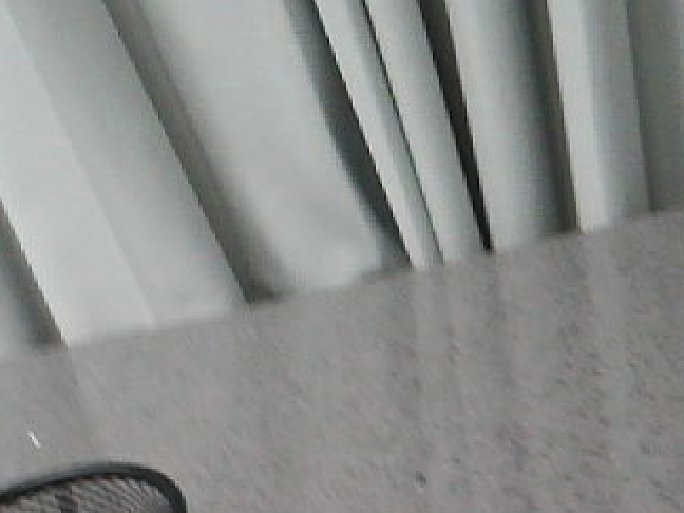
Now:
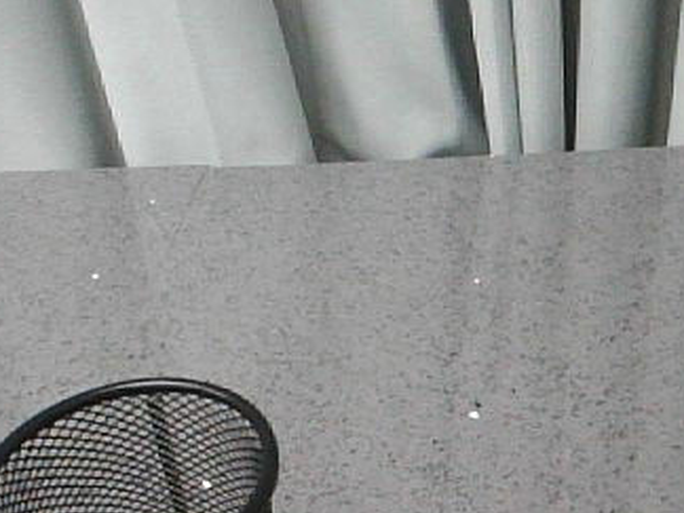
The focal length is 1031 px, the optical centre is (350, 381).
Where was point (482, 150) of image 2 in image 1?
[404, 268]
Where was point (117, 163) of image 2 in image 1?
[53, 340]
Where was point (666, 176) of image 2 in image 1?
[581, 254]
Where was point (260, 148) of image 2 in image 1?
[190, 300]
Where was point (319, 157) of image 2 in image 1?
[249, 300]
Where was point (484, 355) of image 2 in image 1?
[423, 434]
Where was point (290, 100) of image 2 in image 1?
[211, 250]
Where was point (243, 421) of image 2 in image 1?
[154, 492]
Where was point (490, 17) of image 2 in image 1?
[386, 141]
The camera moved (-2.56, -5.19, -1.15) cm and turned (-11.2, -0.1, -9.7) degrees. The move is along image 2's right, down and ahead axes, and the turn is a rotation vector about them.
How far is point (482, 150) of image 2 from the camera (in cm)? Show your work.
Same point in image 1: (404, 268)
Lens distortion: small
Corrected for the turn = (404, 268) rotated by (11.2, 0.1, 9.7) degrees = (445, 69)
Parallax in y = 69 − 150 = -81 px
Pixels from centre = 69 − 381 = -312 px
Depth = (focal length × move down − pixels from centre × move ahead) ÷ parallax = (1031 × (-5.19) − (-312) × (-1.15)) ÷ (-81) = (-5350.89 − 358.8) ÷ (-81) = -5709.69 ÷ (-81) = 70.5 cm
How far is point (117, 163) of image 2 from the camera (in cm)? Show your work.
Same point in image 1: (53, 340)
Lens distortion: small
Corrected for the turn = (53, 340) rotated by (11.2, 0.1, 9.7) degrees = (74, 83)
Parallax in y = 83 − 163 = -80 px
Pixels from centre = 83 − 381 = -298 px
Depth = (focal length × move down − pixels from centre × move ahead) ÷ parallax = (1031 × (-5.19) − (-298) × (-1.15)) ÷ (-80) = (-5350.89 − 342.7) ÷ (-80) = -5693.59 ÷ (-80) = 71.2 cm
